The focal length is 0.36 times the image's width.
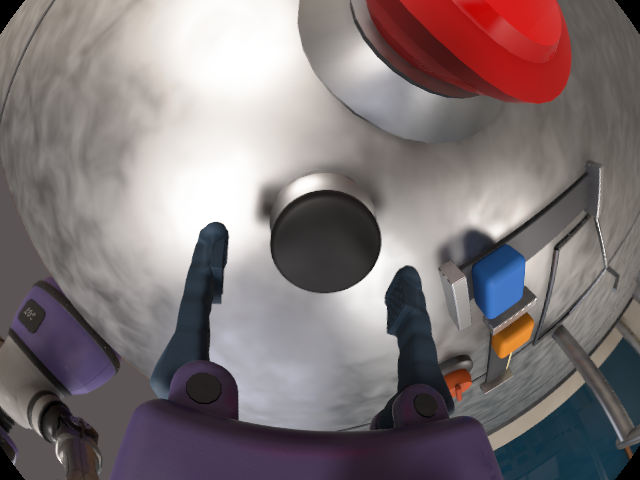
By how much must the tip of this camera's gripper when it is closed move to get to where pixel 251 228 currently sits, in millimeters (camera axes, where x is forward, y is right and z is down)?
(31, -47, -23)

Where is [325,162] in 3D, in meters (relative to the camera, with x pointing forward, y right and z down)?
(0.147, 0.004, -0.052)

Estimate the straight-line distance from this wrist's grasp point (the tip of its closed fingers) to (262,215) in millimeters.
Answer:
56

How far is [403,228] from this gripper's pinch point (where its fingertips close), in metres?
0.081

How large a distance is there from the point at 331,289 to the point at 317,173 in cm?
6.8

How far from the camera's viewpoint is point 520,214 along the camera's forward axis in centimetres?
16.7

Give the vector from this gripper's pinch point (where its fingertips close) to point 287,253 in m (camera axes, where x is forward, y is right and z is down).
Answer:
(-0.017, -0.013, -0.008)

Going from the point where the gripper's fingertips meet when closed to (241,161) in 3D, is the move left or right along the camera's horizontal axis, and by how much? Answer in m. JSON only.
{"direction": "left", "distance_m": 0.049}

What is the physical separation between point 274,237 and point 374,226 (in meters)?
0.051

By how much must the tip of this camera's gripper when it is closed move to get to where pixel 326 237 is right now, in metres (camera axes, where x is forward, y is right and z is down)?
(-0.020, 0.007, -0.016)

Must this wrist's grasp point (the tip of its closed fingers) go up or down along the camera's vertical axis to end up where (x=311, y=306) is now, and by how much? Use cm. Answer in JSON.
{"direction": "down", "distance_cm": 4.5}

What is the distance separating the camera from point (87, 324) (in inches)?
13.53

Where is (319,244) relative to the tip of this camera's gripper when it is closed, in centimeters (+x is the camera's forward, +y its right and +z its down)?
(-1.9, 0.4, -1.2)

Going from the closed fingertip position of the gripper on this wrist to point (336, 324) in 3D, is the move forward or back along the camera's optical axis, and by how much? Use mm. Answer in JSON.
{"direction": "forward", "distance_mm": 77}

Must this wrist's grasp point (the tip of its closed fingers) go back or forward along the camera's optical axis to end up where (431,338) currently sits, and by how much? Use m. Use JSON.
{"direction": "back", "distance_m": 0.048}

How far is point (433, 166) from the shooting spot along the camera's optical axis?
14.9 centimetres

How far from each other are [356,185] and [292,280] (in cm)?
6.7

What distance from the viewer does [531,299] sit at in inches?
7.47

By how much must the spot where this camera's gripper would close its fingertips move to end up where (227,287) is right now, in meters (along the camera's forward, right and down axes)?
(0.054, -0.078, 0.027)

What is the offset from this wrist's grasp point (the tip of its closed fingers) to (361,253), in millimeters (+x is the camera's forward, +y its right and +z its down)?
(-16, 26, -8)
